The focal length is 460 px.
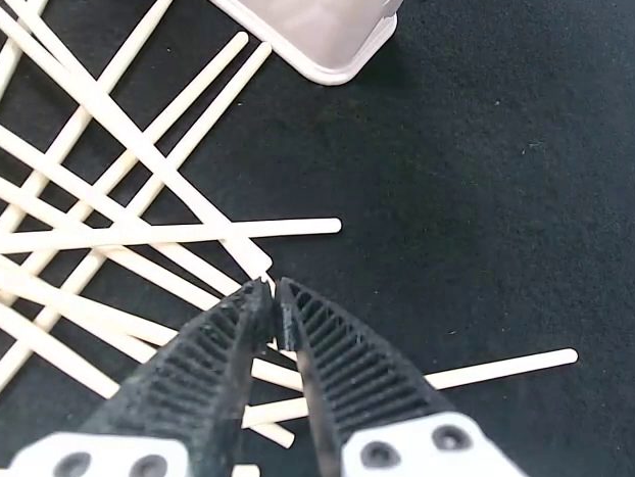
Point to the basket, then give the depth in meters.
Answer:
[326, 33], 0.193 meters

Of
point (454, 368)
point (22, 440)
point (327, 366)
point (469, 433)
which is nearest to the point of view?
point (469, 433)

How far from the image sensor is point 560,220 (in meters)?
0.23

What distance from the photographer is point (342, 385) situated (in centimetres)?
9.6

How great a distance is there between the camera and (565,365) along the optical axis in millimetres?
200

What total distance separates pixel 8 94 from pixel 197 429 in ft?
0.50

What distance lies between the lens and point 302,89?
0.21 metres

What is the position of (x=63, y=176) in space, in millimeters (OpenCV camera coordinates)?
(-88, -22, 160)

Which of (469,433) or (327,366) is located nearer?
(469,433)

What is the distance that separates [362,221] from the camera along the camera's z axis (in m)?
0.19

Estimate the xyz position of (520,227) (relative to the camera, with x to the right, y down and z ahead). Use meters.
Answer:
(0.094, -0.005, 0.217)

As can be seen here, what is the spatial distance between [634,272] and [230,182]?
0.647ft

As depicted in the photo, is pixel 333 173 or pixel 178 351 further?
pixel 333 173

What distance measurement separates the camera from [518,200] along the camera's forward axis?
0.22 m

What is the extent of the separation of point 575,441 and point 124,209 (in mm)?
197

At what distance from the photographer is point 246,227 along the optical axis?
175 millimetres

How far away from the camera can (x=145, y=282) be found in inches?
6.36
